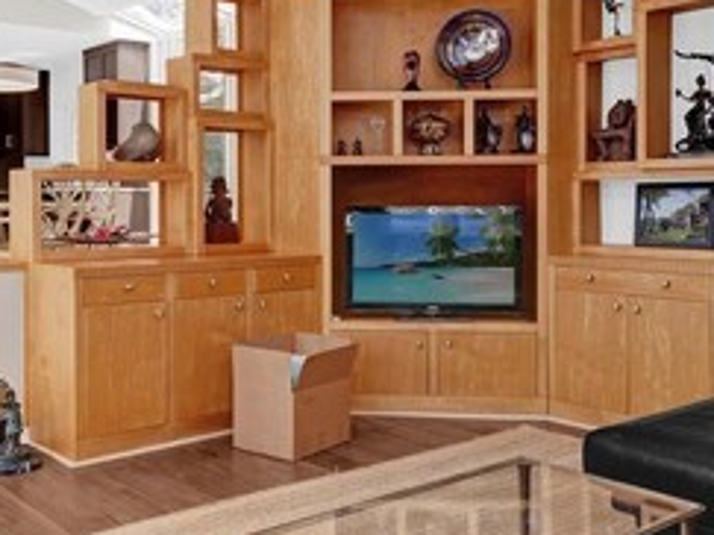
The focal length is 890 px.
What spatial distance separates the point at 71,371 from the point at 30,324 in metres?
0.47

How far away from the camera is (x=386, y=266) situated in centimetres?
486

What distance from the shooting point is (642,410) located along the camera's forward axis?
4.46 m

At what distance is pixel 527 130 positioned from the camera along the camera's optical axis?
4.88 meters

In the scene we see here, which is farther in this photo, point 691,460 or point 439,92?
point 439,92

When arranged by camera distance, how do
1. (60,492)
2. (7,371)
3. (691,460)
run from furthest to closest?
(7,371)
(60,492)
(691,460)

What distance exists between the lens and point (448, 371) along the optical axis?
4794mm

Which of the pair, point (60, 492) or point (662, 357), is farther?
point (662, 357)

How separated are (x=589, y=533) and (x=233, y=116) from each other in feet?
10.4

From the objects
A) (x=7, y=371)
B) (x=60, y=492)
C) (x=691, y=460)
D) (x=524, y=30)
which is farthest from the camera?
(x=524, y=30)

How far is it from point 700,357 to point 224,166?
9.11ft

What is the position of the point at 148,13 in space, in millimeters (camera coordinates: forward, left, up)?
(7919, 1940, 2356)

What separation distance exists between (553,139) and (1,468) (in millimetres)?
3170

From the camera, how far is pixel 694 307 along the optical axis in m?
4.27

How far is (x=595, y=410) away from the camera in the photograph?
464 cm

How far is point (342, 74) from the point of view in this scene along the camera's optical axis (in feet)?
16.6

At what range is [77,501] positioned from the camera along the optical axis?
11.1 ft

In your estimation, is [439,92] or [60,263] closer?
[60,263]

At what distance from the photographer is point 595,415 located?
4635 mm

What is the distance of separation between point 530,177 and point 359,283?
1.12 metres

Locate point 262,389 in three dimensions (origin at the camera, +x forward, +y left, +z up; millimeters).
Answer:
(4031, 439, -546)

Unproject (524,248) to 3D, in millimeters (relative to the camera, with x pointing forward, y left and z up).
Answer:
(4885, -880, 114)

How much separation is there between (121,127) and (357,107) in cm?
409
